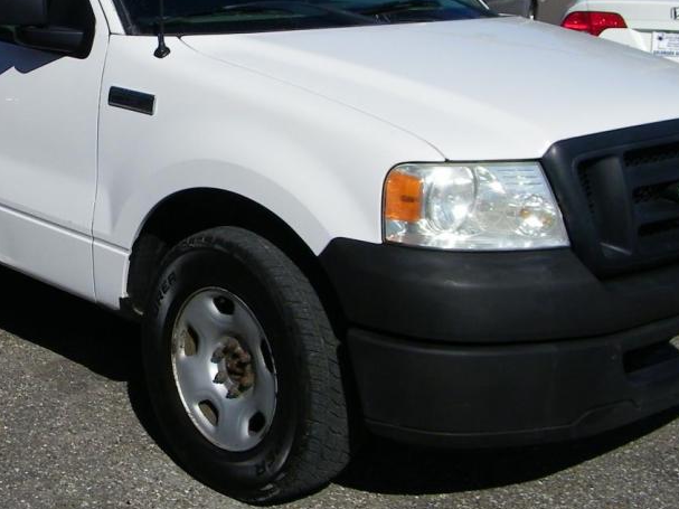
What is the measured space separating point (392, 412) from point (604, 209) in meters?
0.79

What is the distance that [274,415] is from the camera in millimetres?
4025

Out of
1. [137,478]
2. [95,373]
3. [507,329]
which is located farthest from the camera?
[95,373]

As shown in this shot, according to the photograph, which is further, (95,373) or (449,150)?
(95,373)

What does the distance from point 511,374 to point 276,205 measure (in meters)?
0.78

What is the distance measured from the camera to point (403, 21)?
4.90 m

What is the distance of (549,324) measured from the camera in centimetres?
370

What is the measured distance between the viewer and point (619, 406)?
389 centimetres

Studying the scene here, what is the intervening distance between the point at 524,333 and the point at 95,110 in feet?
5.36

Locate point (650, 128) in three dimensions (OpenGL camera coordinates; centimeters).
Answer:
(87, 36, -407)

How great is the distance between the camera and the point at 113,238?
4.46 m

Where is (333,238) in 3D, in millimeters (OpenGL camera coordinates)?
(-17, 43, -3776)

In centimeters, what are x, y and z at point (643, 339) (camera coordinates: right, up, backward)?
(81, -22, -390)

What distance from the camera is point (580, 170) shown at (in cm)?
385

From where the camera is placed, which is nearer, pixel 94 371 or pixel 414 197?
pixel 414 197

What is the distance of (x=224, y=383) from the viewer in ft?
13.8

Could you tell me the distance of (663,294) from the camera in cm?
394

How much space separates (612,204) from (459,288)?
1.78ft

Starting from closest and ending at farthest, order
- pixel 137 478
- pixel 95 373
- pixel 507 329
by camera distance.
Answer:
pixel 507 329 < pixel 137 478 < pixel 95 373

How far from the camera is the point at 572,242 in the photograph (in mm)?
3789

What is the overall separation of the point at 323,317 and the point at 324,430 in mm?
311

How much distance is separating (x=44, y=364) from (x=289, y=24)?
1.70 m

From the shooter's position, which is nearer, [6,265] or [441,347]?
[441,347]
